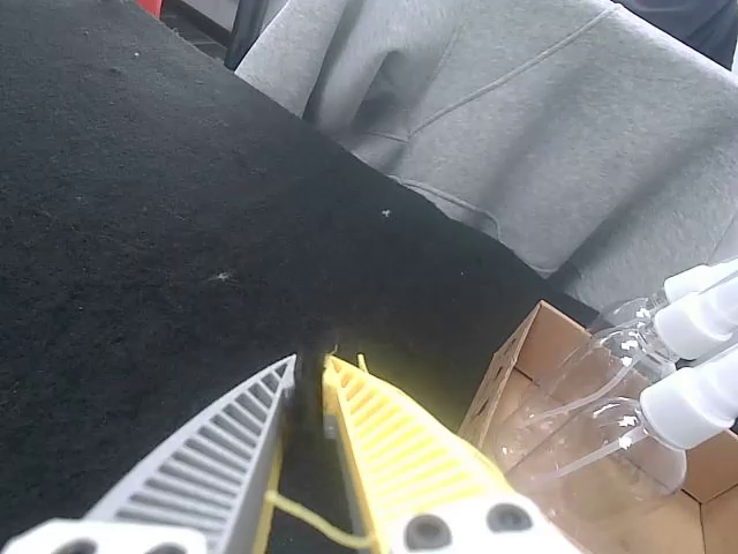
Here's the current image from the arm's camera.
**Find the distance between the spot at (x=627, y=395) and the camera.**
about 0.236 meters

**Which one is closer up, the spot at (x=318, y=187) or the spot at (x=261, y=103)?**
the spot at (x=318, y=187)

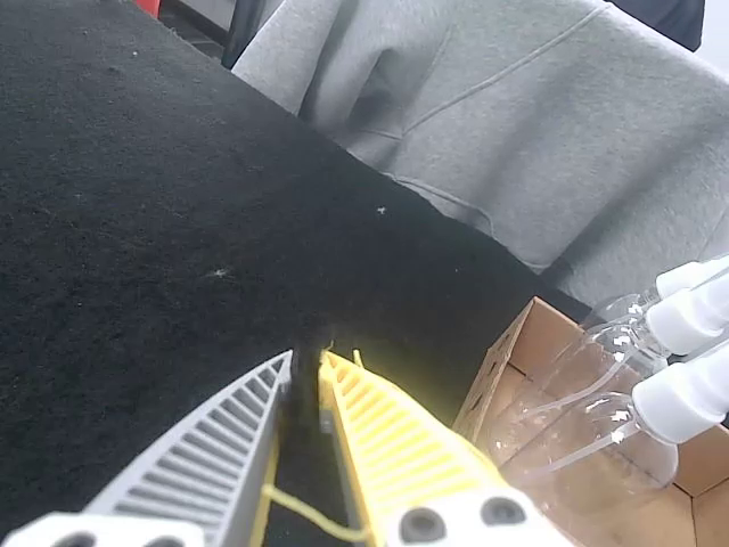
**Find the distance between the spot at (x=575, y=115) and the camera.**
about 0.565 meters

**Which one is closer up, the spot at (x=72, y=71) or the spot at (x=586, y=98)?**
the spot at (x=72, y=71)

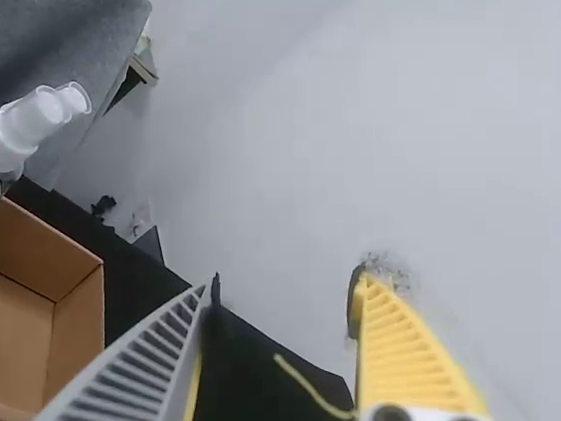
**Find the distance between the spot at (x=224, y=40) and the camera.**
about 1.506 meters

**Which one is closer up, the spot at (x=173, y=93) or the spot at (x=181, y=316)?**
the spot at (x=181, y=316)

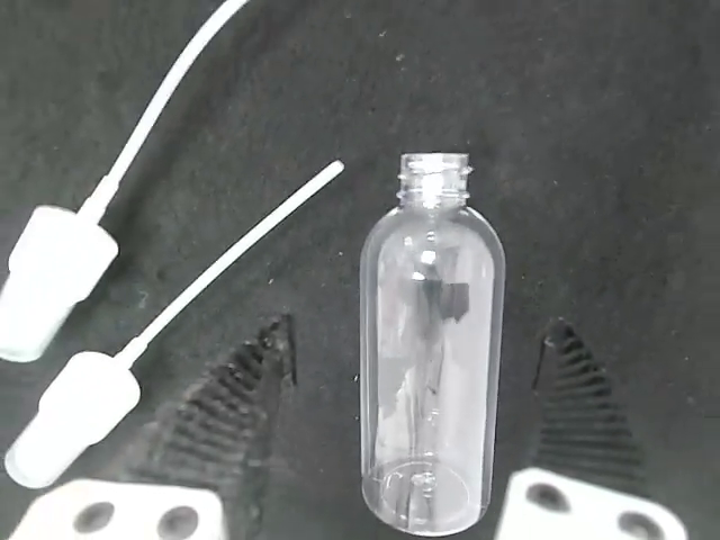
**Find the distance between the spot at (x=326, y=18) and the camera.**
about 0.150 meters

